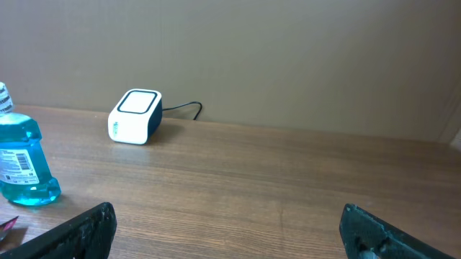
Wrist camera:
1. Which of the white barcode scanner or the blue mouthwash bottle located at (29,186) could the wrist camera touch with a shorter straight move?
The blue mouthwash bottle.
2. If I exchange the positions of the white barcode scanner and the blue mouthwash bottle located at (29,186), which way does the white barcode scanner travel in this photo, left or right?
Left.
3. Dragging the mouse pointer from the blue mouthwash bottle located at (29,186) to the white barcode scanner in this image, which way would it move, left or right?
Right.
4. If the camera may only move in a straight line, which of the blue mouthwash bottle located at (29,186) or the white barcode scanner is the longer trip to bump?
The white barcode scanner.
5. Treated as a south-up map, would the white barcode scanner lie to the south of the blue mouthwash bottle located at (29,186)?
Yes.
